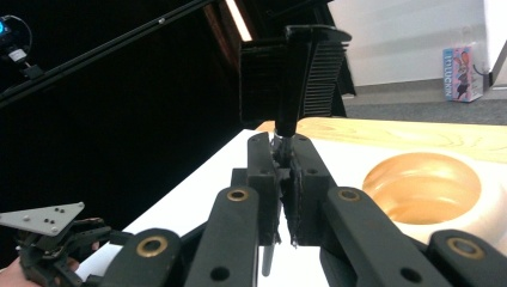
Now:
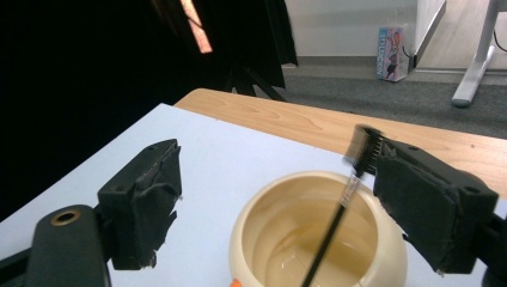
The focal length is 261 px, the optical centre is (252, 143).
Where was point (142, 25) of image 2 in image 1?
[215, 70]
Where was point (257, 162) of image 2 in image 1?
[344, 166]
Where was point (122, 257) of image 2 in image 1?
on the gripper
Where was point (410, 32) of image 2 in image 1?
[481, 50]
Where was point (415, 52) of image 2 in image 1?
[490, 69]
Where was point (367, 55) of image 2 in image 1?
[432, 78]
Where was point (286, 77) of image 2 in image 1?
[346, 106]
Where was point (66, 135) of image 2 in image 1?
[154, 166]
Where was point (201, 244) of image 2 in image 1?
hidden
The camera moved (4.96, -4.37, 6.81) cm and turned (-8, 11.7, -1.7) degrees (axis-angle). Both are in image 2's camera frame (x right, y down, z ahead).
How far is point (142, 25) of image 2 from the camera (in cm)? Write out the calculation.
Match in image 1: (215, 70)
Lens distortion: small
Corrected for the turn = (215, 70) rotated by (8, -11.7, 1.7) degrees = (158, 22)
Disparity in x = 158 - 142 = 16 px
Pixels from centre = 158 - 252 = -94 px
Depth = (focal length * move right - pixels from centre * move ahead) / disparity = (261 * 4.96 - (-94) * 6.81) / 16 = (1294.56 - (-640.14)) / 16 = 1934.7 / 16 = 120.9 cm
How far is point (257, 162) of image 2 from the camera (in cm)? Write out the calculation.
Match in image 1: (344, 166)
Lens distortion: small
Corrected for the turn = (344, 166) rotated by (8, -11.7, 1.7) degrees = (287, 131)
Disparity in y = 131 - 162 = -31 px
Pixels from centre = 131 - 143 = -12 px
Depth = (focal length * move down - pixels from centre * move ahead) / disparity = (261 * (-4.37) - (-12) * 6.81) / (-31) = (-1140.57 - (-81.72)) / (-31) = -1058.85 / (-31) = 34.2 cm
